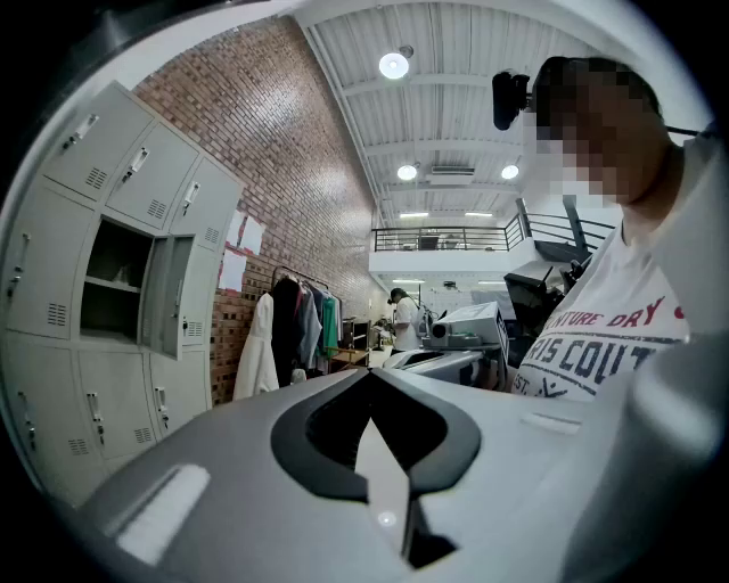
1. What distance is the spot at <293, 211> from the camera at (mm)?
1850 millimetres
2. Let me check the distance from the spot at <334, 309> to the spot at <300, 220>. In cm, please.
118.7 centimetres
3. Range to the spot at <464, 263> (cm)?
448.4 centimetres
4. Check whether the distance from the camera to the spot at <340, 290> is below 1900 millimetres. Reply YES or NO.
NO
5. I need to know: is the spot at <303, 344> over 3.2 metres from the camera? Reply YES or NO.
NO
